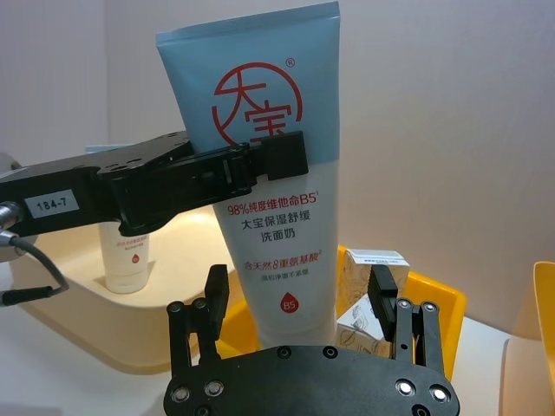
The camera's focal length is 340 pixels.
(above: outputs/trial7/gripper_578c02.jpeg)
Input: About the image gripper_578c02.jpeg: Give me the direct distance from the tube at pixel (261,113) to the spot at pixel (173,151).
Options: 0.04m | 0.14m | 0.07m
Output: 0.04m
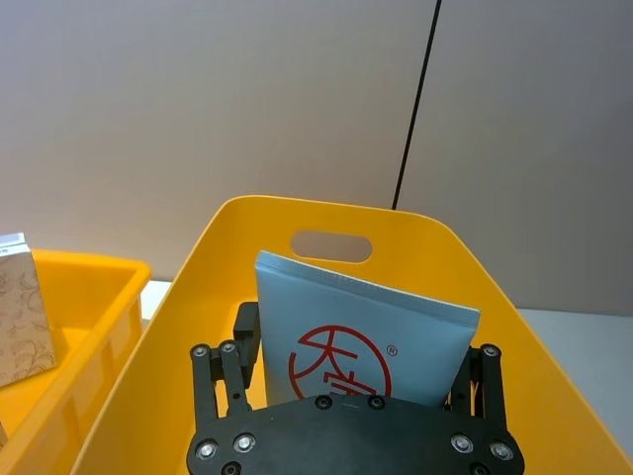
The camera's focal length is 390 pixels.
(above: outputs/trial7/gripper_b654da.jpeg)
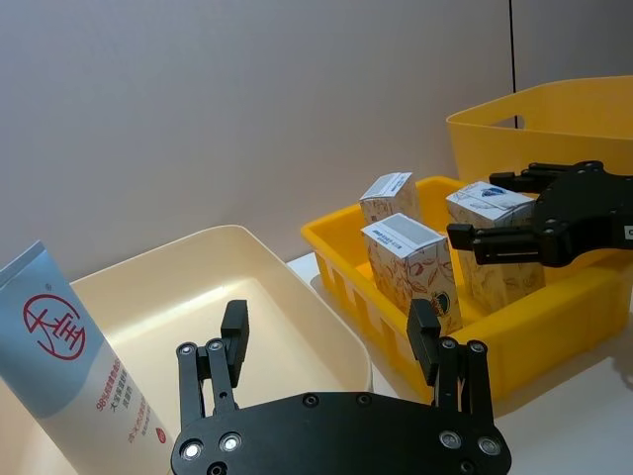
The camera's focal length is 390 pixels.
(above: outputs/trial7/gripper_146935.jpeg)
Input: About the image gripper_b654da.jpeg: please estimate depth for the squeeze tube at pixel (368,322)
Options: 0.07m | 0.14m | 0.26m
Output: 0.14m
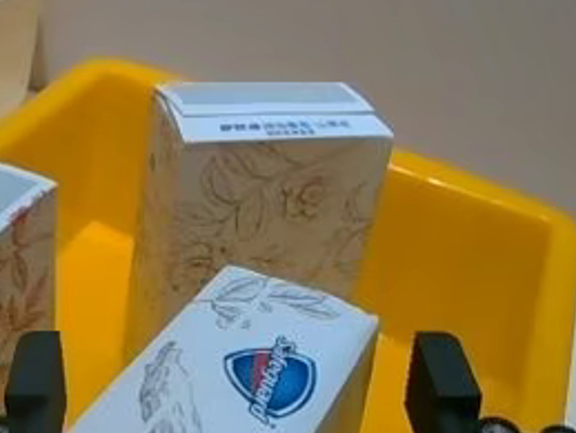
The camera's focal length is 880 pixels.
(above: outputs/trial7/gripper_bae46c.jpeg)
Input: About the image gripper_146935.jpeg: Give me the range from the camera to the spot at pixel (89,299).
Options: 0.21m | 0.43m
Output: 0.43m
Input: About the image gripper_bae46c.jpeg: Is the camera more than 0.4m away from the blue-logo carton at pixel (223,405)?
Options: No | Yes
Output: No
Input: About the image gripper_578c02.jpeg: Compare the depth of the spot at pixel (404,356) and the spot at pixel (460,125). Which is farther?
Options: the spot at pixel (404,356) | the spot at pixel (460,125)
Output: the spot at pixel (460,125)
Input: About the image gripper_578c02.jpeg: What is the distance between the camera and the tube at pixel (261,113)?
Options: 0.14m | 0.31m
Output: 0.14m
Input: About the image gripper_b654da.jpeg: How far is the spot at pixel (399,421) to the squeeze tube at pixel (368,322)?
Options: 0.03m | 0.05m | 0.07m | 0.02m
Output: 0.03m
